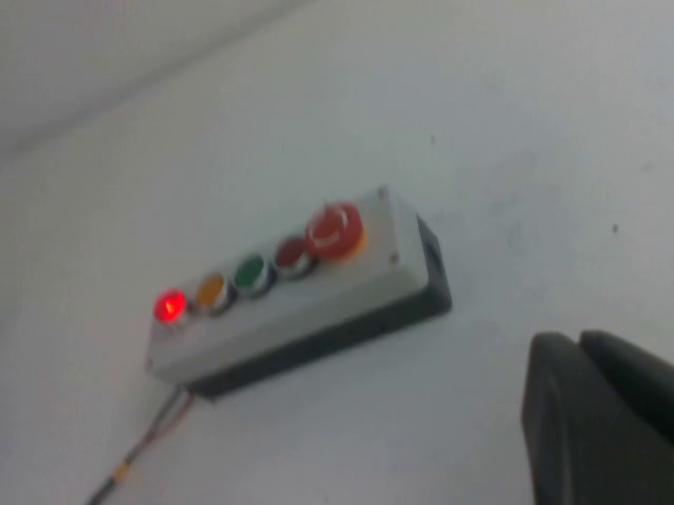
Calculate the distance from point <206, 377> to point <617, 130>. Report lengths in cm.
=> 30.8cm
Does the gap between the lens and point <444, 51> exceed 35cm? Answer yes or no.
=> yes
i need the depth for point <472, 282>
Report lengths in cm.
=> 38.7cm
